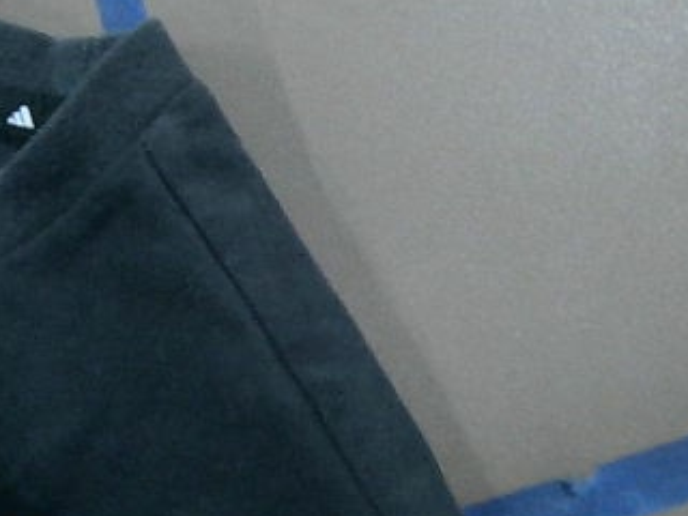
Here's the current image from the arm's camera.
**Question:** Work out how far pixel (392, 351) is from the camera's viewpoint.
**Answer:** around 0.180 m

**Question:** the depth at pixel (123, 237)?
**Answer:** around 0.189 m

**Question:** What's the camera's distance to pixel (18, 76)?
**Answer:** around 0.205 m

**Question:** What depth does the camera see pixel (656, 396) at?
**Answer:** around 0.168 m

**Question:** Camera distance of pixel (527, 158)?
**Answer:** around 0.184 m

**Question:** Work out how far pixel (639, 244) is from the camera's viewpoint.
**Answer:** around 0.175 m

